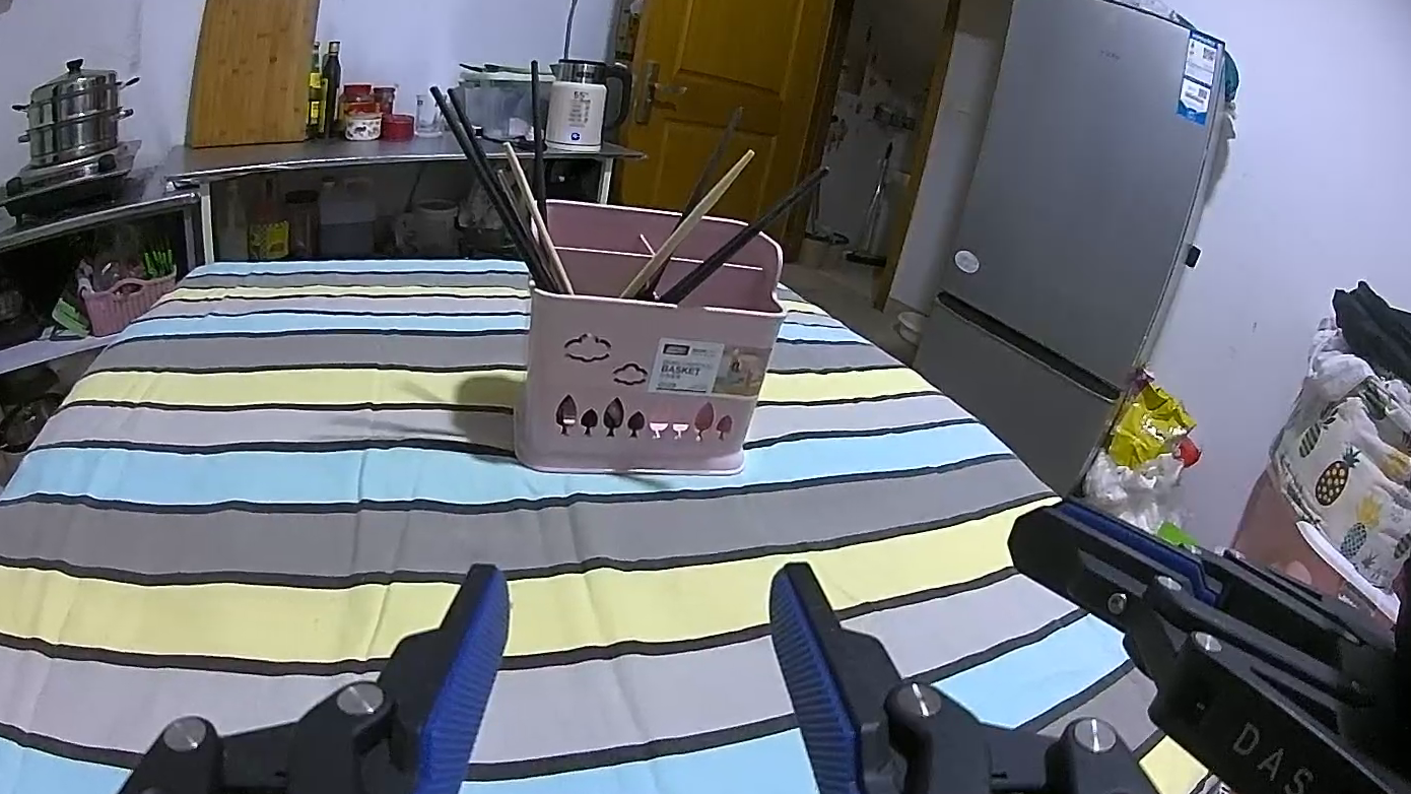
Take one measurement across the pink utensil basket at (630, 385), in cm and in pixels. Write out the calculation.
Actual span ≈ 13.8 cm
Edges: (529, 331), (768, 361)
Span in pixels = √((768 - 529)² + (361 - 331)²) = 241 px
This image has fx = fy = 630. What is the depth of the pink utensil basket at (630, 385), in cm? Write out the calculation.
Distance = focal length × actual span / span in pixels = 630 × 13.8 / 241 = 36.1 cm
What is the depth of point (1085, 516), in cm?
14.0
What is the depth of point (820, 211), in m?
3.691
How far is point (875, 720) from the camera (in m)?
0.072
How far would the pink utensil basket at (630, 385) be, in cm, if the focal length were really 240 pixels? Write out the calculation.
Distance = focal length × actual span / span in pixels = 240 × 13.8 / 241 = 13.7 cm
